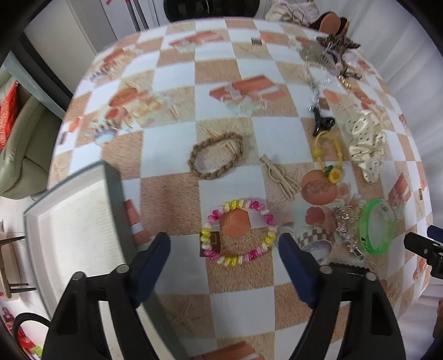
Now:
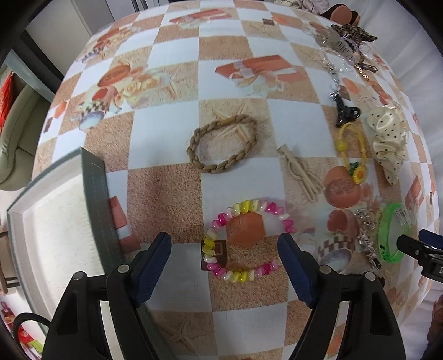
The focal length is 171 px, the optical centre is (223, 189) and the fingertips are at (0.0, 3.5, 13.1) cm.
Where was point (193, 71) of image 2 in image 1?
[191, 95]
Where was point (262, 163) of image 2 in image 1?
[247, 170]
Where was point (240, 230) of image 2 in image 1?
[230, 223]
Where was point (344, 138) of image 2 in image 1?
[321, 145]
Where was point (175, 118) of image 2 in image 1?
[177, 136]
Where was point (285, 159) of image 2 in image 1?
[265, 166]
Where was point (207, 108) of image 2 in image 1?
[202, 127]
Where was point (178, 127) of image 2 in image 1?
[179, 143]
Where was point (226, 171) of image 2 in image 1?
[218, 177]
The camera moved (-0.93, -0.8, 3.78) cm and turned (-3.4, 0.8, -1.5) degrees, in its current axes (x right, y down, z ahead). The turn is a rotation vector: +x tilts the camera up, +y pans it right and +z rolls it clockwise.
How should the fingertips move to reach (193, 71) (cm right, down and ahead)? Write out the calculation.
In image 1: (191, 95)
Lens distortion: too large to triangulate
Depth: about 15.4 cm
Right of the camera: about -3.3 cm
Down from the camera: about -13.0 cm
From the fingertips = (right, down, depth) - fingertips = (-3.3, -13.0, 15.4) - (0.0, 3.5, 13.1) = (-3.3, -16.5, 2.3) cm
Between the fingers? no
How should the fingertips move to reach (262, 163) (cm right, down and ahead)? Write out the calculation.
In image 1: (247, 170)
Lens distortion: small
With the camera's turn undone = (247, 170) rotated by (3.4, -0.8, 1.5) degrees = (245, 160)
Disparity in x = 245 - 262 = -17 px
Pixels from centre = 245 - 223 = 22 px
Depth = (focal length * move right - pixels from centre * move ahead) / disparity = (171 * (-0.93) - 22 * 3.78) / (-17) = (-159.03 - 83.16) / (-17) = -242.19 / (-17) = 14.2 cm
Right of the camera = (x - centre x) * depth / focal length = (262 - 223) * 14.2 / 171 = 3.2 cm
Down from the camera = (y - centre y) * depth / focal length = (163 - 189) * 14.2 / 171 = -2.2 cm
From the fingertips = (right, down, depth) - fingertips = (3.2, -2.2, 14.2) - (0.0, 3.5, 13.1) = (3.2, -5.7, 1.1) cm
Between the fingers? no
